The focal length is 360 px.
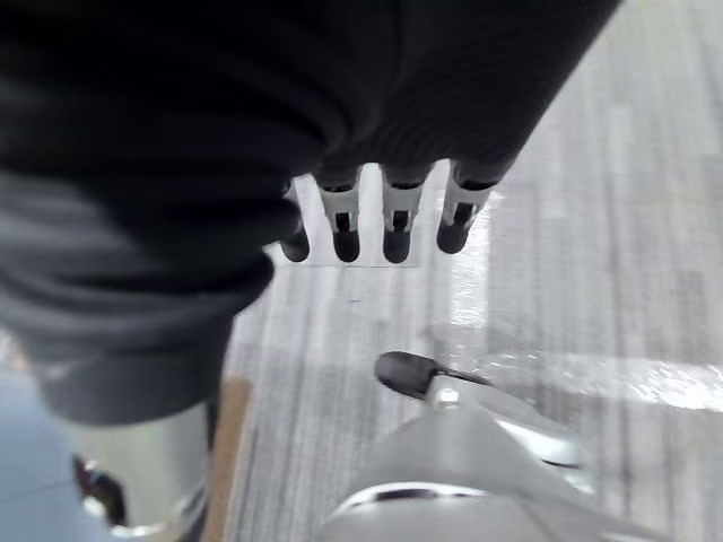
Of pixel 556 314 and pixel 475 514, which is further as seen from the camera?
pixel 556 314

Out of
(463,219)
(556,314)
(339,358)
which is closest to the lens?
(463,219)

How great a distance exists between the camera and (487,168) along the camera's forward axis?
0.12 m

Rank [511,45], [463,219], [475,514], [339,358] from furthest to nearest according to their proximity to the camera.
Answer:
[339,358], [463,219], [475,514], [511,45]

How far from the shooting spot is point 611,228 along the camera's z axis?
1.732 feet

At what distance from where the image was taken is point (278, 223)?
7.6cm

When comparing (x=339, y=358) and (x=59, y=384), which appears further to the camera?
(x=339, y=358)

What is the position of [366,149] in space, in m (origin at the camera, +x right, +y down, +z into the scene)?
(0.006, -0.033, 0.085)

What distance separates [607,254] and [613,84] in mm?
275

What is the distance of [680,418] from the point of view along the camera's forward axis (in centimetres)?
46.3

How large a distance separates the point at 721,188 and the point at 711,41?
0.24 m

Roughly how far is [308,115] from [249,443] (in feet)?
2.41

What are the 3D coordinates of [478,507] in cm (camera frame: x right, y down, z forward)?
(5.0, 8.2, 13.4)

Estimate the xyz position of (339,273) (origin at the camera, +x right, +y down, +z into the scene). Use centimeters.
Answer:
(-0.7, -2.6, 68.3)

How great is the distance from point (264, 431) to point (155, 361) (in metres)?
0.68

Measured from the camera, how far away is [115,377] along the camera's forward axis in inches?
2.85

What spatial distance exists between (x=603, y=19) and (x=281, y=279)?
68.8cm

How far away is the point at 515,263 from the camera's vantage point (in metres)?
0.57

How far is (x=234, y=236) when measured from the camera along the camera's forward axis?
68 mm

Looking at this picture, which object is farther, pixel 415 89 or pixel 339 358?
pixel 339 358

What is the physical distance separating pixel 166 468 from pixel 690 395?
0.63m

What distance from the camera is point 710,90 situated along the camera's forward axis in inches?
20.13

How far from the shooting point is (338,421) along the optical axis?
0.64m
